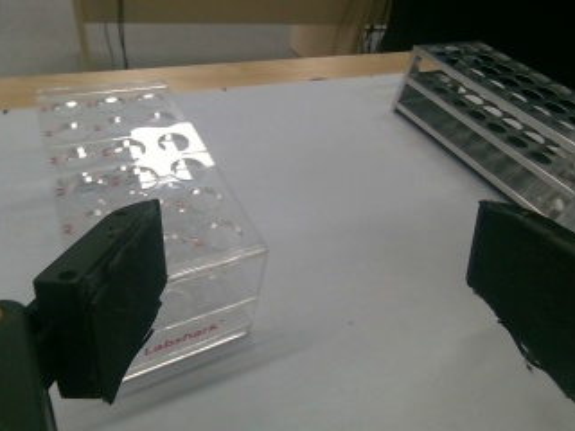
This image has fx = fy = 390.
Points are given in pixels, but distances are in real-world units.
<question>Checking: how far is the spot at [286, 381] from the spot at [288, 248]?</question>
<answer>Approximately 9.1 cm.</answer>
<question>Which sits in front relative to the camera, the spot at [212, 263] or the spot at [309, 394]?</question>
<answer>Going with the spot at [212, 263].</answer>
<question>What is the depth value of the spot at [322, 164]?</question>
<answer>That's 34.4 cm.</answer>
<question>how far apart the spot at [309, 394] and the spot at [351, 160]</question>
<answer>Around 21.6 cm, point to point.</answer>
